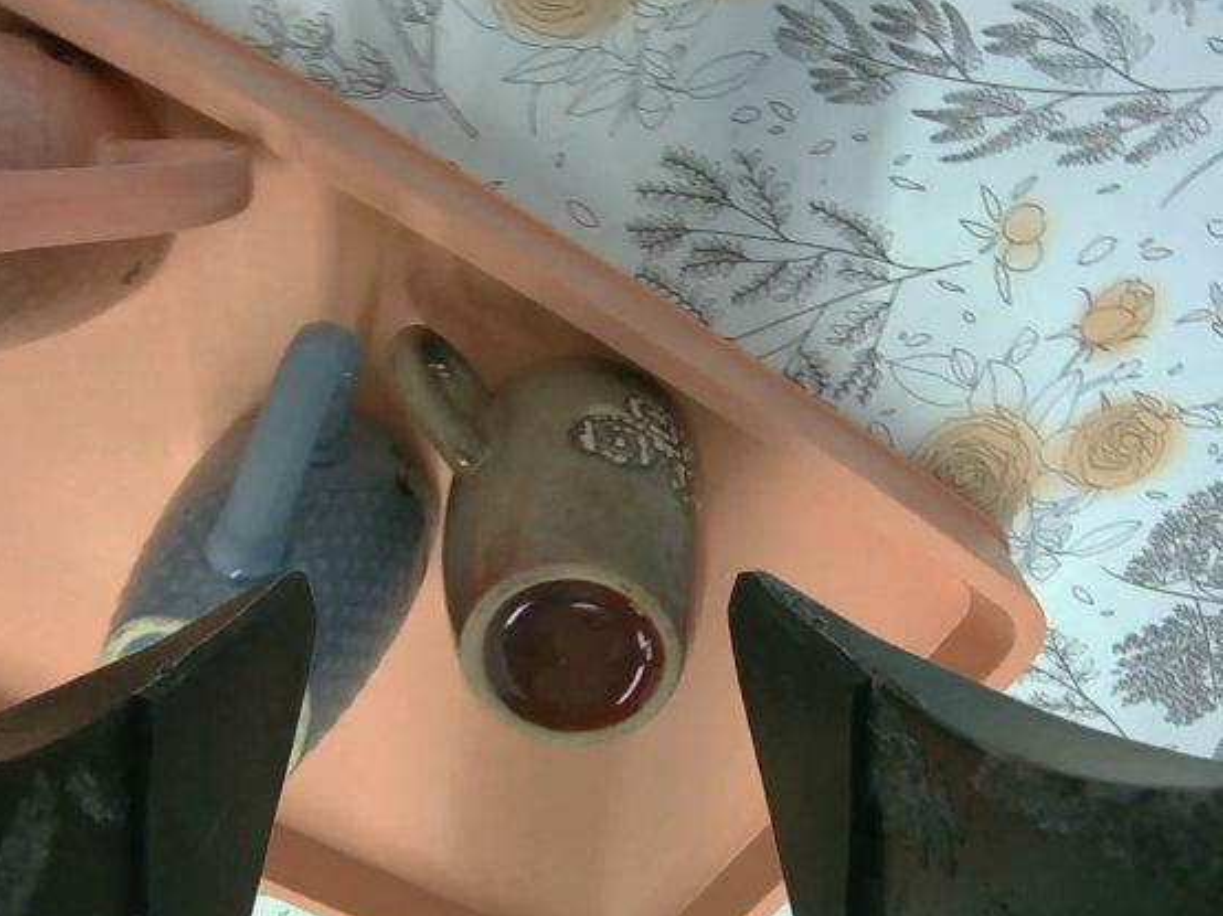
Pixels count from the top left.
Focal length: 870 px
Suppose the brown mug @ (572, 510) gets carried past the blue mug @ (307, 488) to its far side. Would it go right or left across the image?
left
After a 90-degree clockwise rotation of the image, is the blue mug @ (307, 488) positioned below or above the brown mug @ (572, 510)?
above
